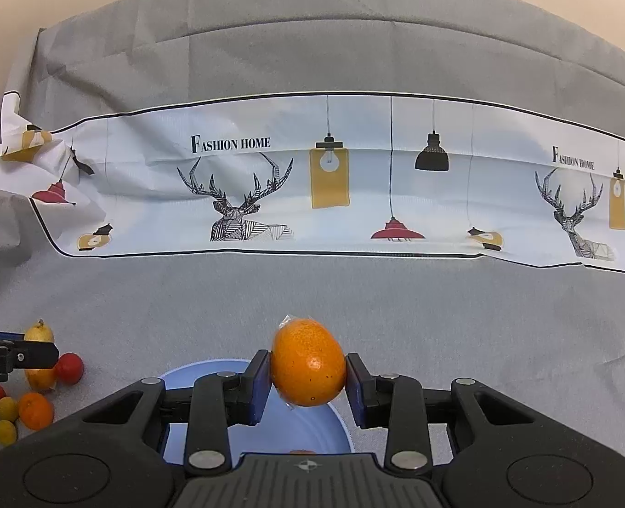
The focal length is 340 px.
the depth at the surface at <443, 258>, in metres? About 0.460 m from the camera.
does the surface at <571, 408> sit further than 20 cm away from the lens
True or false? true
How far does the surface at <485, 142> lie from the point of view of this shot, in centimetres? I'd estimate 51.1 cm.
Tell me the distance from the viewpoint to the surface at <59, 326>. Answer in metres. About 0.340 m.
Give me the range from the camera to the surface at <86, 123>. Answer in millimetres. Depth: 485 mm.
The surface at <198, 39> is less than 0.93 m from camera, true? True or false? true
